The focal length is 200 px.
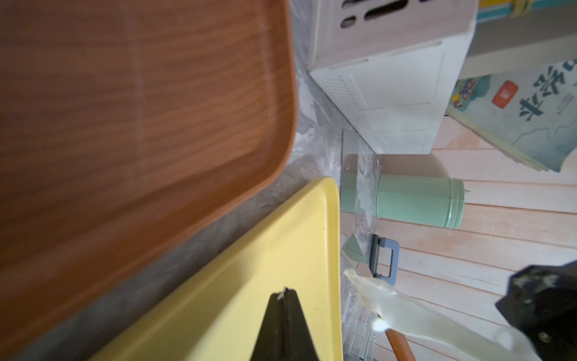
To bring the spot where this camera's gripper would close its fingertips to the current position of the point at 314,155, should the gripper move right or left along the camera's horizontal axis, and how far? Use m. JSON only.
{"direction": "right", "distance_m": 0.026}

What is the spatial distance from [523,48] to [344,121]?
0.13 m

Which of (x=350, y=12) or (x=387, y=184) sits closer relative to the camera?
(x=350, y=12)

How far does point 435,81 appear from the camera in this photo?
0.452 ft

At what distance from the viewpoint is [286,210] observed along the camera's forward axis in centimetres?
11.6

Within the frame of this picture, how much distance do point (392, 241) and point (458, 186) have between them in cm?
17.0

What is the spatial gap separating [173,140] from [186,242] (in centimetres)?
3.6

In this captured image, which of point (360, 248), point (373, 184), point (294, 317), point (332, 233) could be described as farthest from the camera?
point (373, 184)

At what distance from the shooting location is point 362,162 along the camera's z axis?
12.58 inches

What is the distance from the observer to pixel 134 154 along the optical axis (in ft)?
0.19

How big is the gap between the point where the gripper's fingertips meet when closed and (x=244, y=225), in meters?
0.04

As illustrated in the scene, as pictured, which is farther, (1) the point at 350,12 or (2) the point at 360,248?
(2) the point at 360,248

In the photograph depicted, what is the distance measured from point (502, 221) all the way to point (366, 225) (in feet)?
1.09

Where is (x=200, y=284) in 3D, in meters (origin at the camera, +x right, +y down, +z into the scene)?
(-0.030, 0.034, 0.073)

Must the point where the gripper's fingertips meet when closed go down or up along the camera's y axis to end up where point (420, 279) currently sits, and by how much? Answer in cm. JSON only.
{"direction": "down", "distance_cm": 20.1}

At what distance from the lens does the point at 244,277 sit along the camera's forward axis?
0.10 metres

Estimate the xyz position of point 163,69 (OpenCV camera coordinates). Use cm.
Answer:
(-3.7, -3.3, 6.2)

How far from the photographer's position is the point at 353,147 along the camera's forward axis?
26.4 centimetres

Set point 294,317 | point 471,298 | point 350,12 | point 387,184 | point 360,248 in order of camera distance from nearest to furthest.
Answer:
point 294,317, point 350,12, point 360,248, point 387,184, point 471,298

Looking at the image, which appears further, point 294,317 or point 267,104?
point 267,104

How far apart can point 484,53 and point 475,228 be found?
1.692 ft

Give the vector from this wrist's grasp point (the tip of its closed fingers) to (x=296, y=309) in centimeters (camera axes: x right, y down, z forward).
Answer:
(0.5, -0.5, -1.6)

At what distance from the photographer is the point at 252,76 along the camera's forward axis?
3.66 inches

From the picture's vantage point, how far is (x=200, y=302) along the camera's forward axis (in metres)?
0.08

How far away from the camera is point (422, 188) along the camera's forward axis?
0.44 m

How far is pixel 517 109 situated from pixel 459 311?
22.72 inches

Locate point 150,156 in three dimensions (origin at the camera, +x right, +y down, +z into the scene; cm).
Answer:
(-4.0, -0.8, 6.1)
